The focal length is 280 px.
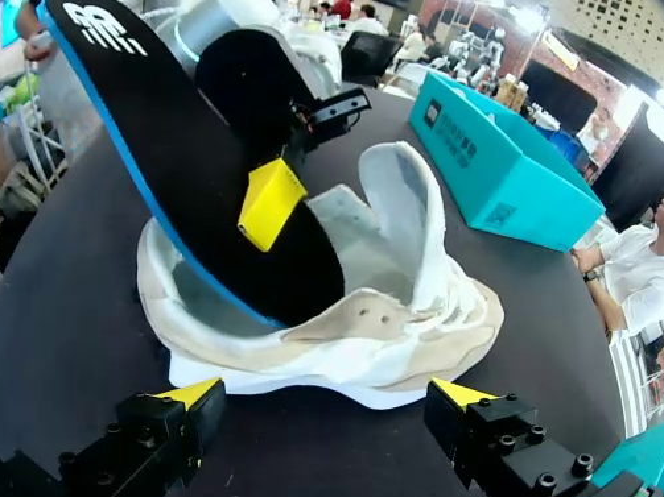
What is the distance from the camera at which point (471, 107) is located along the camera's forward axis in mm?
366

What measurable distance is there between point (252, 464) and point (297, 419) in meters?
0.049

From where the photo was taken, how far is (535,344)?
0.875ft

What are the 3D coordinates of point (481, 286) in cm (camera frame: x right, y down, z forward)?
(13.1, 3.0, 21.7)

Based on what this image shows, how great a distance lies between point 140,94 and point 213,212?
0.193 ft

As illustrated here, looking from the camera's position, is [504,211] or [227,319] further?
[504,211]

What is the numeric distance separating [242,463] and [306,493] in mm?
52

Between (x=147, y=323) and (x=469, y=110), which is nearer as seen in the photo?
(x=147, y=323)

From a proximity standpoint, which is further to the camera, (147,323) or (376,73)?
(376,73)

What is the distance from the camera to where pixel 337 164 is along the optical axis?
39.7 cm

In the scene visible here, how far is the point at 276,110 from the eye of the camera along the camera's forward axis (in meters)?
0.169

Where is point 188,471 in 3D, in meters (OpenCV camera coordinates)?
(-0.047, 0.070, 0.059)

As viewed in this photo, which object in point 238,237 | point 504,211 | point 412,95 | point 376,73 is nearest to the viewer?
point 238,237

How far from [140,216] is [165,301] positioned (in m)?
0.218

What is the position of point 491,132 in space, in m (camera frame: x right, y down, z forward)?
(0.225, -0.172, 0.325)

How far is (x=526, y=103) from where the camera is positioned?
3.963 m

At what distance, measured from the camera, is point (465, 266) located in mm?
319

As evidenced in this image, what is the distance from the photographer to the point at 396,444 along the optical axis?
173 mm

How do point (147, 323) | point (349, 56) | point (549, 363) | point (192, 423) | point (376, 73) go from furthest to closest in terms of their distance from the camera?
1. point (376, 73)
2. point (349, 56)
3. point (549, 363)
4. point (147, 323)
5. point (192, 423)

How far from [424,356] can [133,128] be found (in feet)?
0.650

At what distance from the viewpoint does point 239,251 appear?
11.0cm

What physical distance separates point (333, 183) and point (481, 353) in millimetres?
268

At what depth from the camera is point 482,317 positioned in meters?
0.184
